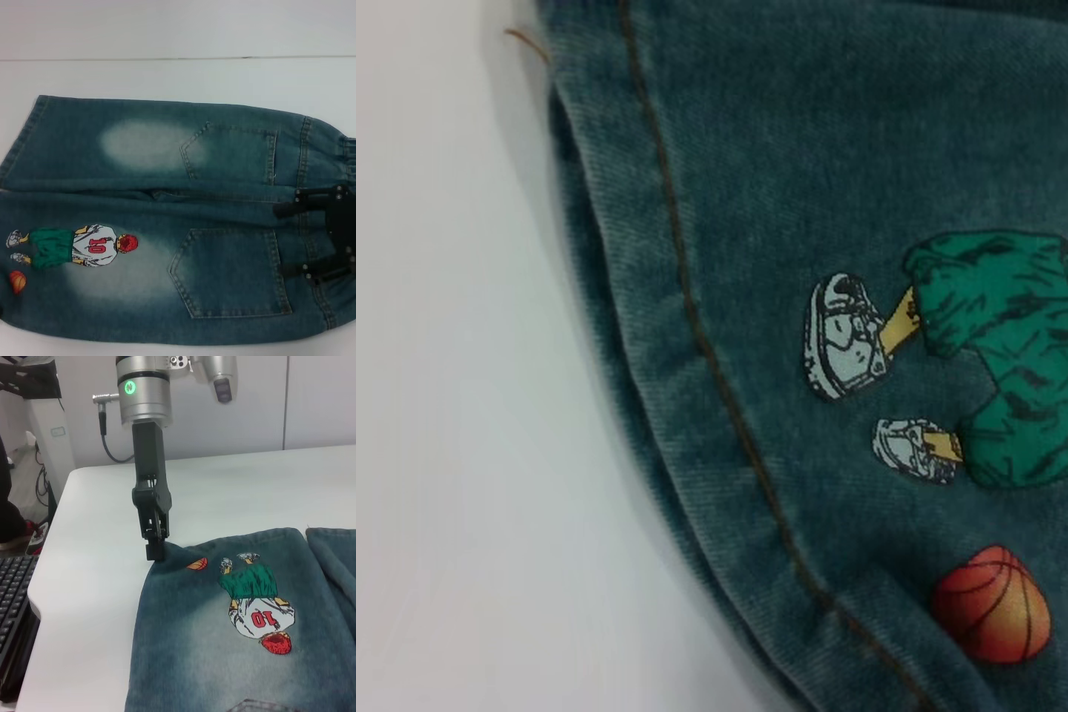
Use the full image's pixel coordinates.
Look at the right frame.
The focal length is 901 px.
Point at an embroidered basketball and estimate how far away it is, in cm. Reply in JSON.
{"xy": [992, 602], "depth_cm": 19.1}
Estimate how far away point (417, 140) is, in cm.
15.6
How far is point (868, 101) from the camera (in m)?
0.192
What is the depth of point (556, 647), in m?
0.157
